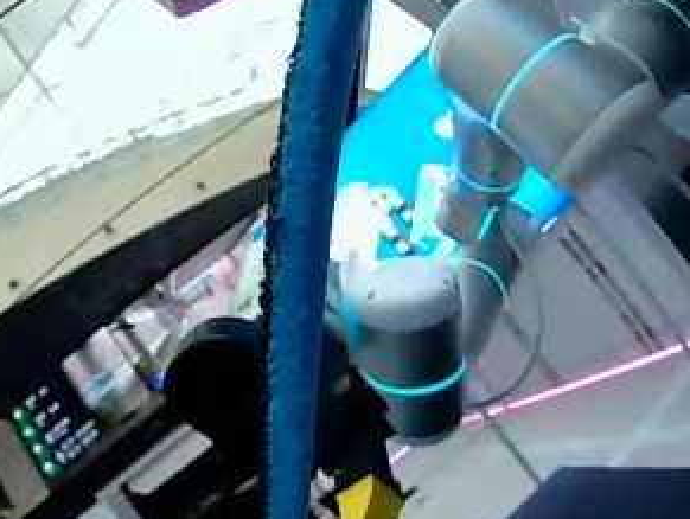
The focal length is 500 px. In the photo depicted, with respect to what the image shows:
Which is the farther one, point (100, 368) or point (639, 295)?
point (100, 368)

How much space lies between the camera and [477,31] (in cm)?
38.4

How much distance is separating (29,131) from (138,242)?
1.973 metres

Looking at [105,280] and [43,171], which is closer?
[43,171]

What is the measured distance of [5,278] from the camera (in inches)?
189.35

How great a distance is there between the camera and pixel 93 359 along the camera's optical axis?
19.318 feet

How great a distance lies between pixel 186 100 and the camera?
5.514 metres

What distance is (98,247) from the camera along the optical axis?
5347 millimetres

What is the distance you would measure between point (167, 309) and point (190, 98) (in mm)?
2683

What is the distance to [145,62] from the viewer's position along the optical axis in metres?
4.847

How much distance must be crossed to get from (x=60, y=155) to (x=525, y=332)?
5249 mm

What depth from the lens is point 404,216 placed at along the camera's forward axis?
1.547m

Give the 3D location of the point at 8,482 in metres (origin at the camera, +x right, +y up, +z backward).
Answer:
(-4.777, -2.971, -5.416)

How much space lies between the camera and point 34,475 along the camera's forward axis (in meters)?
5.495

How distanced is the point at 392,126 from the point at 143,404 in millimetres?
5598

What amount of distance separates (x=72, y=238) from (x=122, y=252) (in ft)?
2.233

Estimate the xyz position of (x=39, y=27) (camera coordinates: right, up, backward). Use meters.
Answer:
(-2.720, 2.380, -3.751)

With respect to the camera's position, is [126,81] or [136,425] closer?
[126,81]

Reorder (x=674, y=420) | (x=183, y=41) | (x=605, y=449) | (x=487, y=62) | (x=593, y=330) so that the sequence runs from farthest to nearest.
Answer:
1. (x=183, y=41)
2. (x=593, y=330)
3. (x=605, y=449)
4. (x=674, y=420)
5. (x=487, y=62)

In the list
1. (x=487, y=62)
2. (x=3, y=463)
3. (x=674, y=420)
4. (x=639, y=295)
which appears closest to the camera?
(x=487, y=62)

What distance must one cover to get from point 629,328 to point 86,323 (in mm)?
5962

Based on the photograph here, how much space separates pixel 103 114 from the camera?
16.532 feet

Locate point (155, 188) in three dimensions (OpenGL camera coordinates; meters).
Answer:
(-2.229, 0.921, -5.703)
